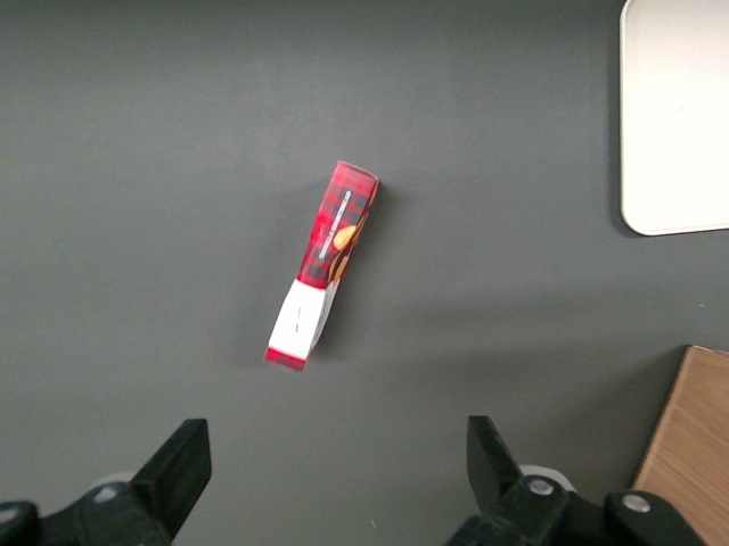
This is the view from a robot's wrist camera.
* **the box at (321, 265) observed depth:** 0.415 meters.
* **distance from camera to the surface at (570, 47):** 0.477 meters.
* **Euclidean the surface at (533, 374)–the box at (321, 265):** 0.305 meters.
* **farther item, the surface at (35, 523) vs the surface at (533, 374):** The surface at (533, 374).
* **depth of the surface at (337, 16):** 0.480 meters.
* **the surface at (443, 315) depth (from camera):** 0.531 meters.
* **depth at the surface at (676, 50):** 0.472 meters.
